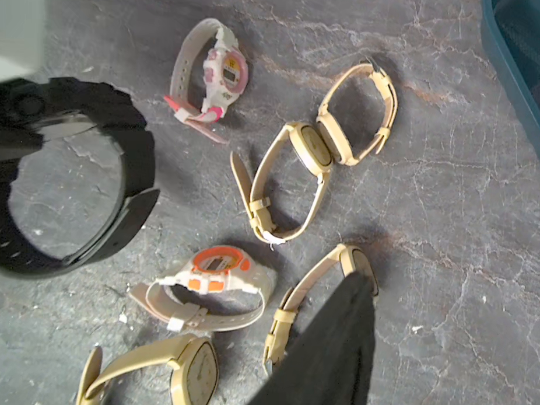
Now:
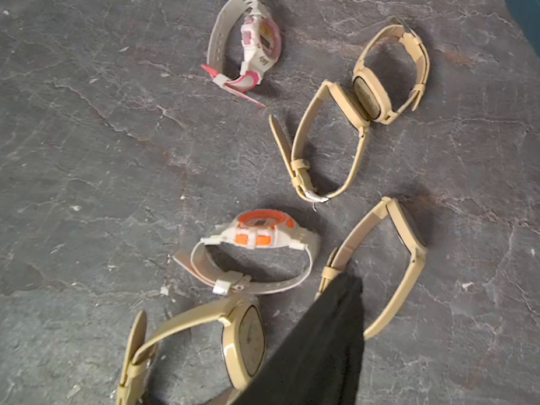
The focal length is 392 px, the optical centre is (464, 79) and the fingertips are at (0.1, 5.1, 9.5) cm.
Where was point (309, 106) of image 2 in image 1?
[271, 148]
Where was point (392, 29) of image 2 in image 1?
[361, 68]
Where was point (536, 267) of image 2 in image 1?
[485, 314]
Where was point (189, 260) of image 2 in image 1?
[145, 297]
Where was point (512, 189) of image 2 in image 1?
[471, 236]
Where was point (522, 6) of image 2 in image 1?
[492, 53]
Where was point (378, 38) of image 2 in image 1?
[346, 76]
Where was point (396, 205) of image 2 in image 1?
[349, 254]
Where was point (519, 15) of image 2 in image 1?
[491, 58]
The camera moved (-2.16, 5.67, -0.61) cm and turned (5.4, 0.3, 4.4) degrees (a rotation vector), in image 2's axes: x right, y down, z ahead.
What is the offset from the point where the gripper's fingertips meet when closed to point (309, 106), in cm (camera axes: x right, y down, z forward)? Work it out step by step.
In image 1: (271, 148)
Lens distortion: small
With the camera's turn undone = (271, 148) rotated by (-5.4, -0.3, -4.4) degrees = (271, 202)
Disparity in y = 202 - 106 = 96 px
Pixels from centre = 202 - 79 = 123 px
Depth = (focal length * move down - pixels from centre * move ahead) / disparity = (392 * 5.67 - 123 * (-0.61)) / 96 = (2222.64 - (-75.03)) / 96 = 2297.67 / 96 = 23.9 cm
Right of the camera = (x - centre x) * depth / focal length = (309 - 464) * 23.9 / 392 = -9.5 cm
Down from the camera = (y - centre y) * depth / focal length = (106 - 79) * 23.9 / 392 = 1.6 cm
Offset = (right, down, depth) - fingertips = (-9.5, 1.6, 23.9) - (0.1, 5.1, 9.5) = (-9.6, -3.5, 14.4) cm
Is that point where the fingertips would close? no
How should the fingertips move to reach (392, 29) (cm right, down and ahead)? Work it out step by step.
In image 1: (361, 68)
Lens distortion: small
With the camera's turn undone = (361, 68) rotated by (-5.4, -0.3, -4.4) degrees = (359, 113)
Disparity in y = 113 - 29 = 84 px
Pixels from centre = 113 - 79 = 34 px
Depth = (focal length * move down - pixels from centre * move ahead) / disparity = (392 * 5.67 - 34 * (-0.61)) / 84 = (2222.64 - (-20.74)) / 84 = 2243.38 / 84 = 26.7 cm
Right of the camera ~ -4.9 cm
Down from the camera ~ -3.1 cm
Offset = (right, down, depth) - fingertips = (-4.9, -3.1, 26.7) - (0.1, 5.1, 9.5) = (-5.0, -8.2, 17.2) cm
Is that point where the fingertips would close? no
